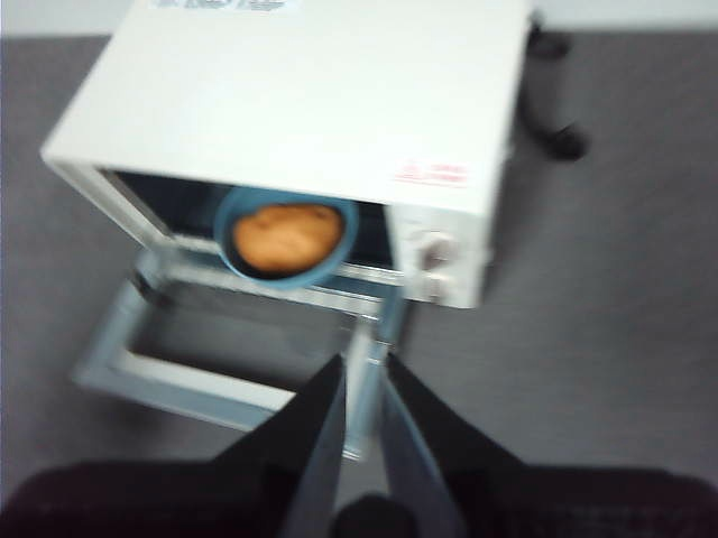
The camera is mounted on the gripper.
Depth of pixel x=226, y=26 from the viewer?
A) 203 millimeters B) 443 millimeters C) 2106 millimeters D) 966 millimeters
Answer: B) 443 millimeters
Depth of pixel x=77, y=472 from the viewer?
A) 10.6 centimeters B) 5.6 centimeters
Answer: B) 5.6 centimeters
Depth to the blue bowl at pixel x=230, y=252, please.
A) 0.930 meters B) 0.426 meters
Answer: B) 0.426 meters
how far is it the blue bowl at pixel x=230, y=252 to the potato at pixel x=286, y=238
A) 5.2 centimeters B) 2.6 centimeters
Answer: A) 5.2 centimeters
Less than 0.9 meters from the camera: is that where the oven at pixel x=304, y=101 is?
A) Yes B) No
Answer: A) Yes
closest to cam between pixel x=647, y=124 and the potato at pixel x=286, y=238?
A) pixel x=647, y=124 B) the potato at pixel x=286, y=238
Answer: B) the potato at pixel x=286, y=238
